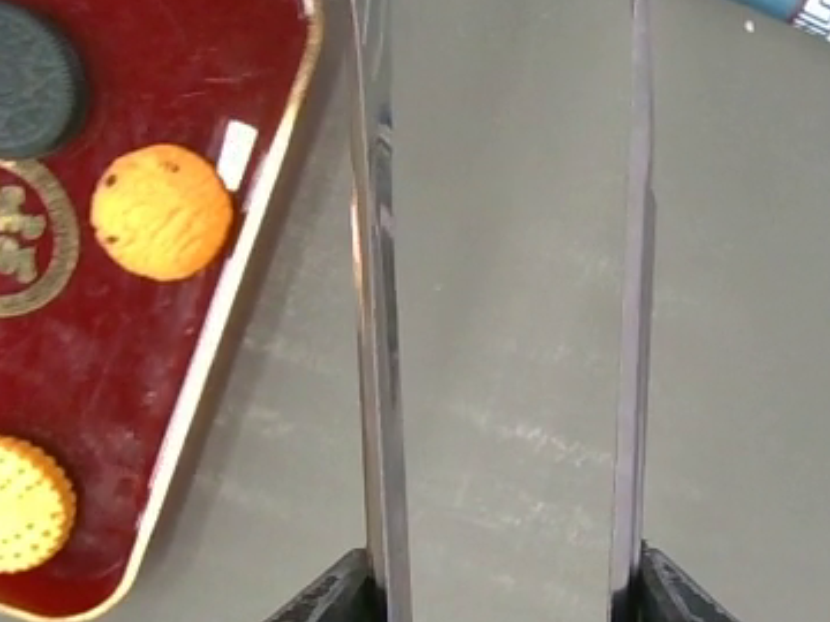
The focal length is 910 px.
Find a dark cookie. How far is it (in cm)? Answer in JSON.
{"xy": [1, 77], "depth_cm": 26.6}
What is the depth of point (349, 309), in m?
0.308
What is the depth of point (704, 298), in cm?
31.3
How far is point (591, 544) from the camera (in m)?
0.336
